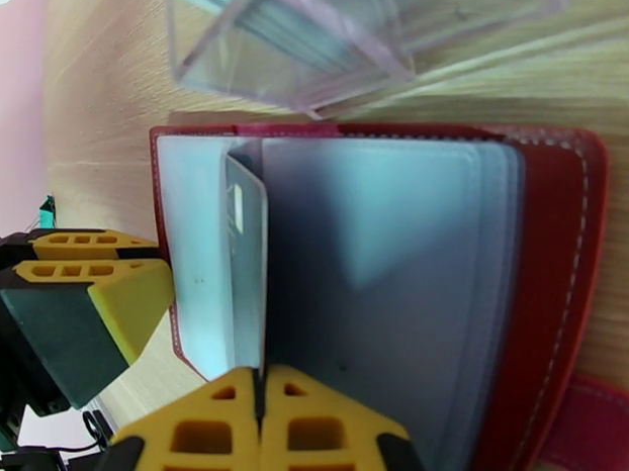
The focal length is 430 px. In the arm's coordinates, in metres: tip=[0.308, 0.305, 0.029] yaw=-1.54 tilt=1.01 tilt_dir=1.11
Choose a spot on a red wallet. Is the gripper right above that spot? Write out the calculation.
Red wallet: at (565, 160)
Where the gripper would land: (336, 355)
Gap right in the image ≈ 0.055 m
Gap up in the image ≈ 0.053 m
Image right, in the arm's axes = (cos(yaw), sin(yaw)) = (cos(-1.54), sin(-1.54)) = (0.031, -1.000)
Image up, in the arm's axes = (-sin(yaw), cos(yaw)) = (1.000, 0.031)
Move = gap right · image right + gap up · image up = 0.055 · (0.031, -1.000) + 0.053 · (1.000, 0.031) = (0.055, -0.053) m
New position = tip + move = (0.308, 0.305) + (0.055, -0.053) = (0.363, 0.252) m
Distance to move = √(0.055² + (-0.053)²) = 0.076 m
Lined up (within 0.02 m)? 0.076 ≥ 0.02, so no
